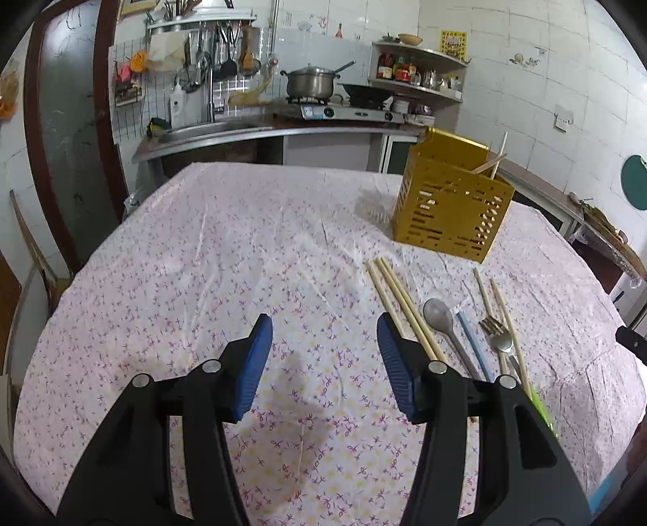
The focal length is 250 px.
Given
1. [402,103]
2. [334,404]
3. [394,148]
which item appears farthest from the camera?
[402,103]

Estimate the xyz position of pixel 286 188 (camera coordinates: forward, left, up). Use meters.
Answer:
(0.444, 0.067, 0.128)

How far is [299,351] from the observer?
204 mm

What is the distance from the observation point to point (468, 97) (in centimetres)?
138.3

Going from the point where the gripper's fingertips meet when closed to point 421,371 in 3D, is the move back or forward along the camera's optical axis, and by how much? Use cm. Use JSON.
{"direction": "back", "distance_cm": 5.6}

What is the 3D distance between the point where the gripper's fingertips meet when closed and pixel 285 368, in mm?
86

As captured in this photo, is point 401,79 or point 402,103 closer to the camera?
point 401,79

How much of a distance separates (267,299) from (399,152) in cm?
140.5

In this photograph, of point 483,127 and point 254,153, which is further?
point 483,127

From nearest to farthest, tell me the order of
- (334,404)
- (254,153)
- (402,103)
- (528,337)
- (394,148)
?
(334,404) → (528,337) → (254,153) → (394,148) → (402,103)

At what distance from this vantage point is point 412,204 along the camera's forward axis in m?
0.308

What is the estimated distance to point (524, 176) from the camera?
3.258 feet

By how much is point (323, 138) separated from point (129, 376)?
116.2 cm

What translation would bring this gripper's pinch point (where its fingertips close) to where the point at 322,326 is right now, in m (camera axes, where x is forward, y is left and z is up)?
(0.097, 0.001, -0.029)

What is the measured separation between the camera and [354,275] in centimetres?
28.4

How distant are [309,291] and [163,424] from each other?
21.1cm

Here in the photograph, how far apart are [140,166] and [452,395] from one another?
5.236 ft

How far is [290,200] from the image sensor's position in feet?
1.330

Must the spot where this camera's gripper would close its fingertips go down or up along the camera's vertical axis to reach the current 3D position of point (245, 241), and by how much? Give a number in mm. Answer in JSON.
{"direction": "up", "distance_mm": 56}

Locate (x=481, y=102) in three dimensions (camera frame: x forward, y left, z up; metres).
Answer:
(1.326, -1.183, 1.166)

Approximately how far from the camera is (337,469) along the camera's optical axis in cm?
12.8

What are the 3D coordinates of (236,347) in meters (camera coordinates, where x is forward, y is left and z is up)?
(0.088, 0.033, -0.034)

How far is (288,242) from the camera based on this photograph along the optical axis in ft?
1.045

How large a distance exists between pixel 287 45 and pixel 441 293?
1.605 m

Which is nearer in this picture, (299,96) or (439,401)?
(439,401)

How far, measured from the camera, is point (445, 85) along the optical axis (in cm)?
137.4

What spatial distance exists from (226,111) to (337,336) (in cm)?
141.5
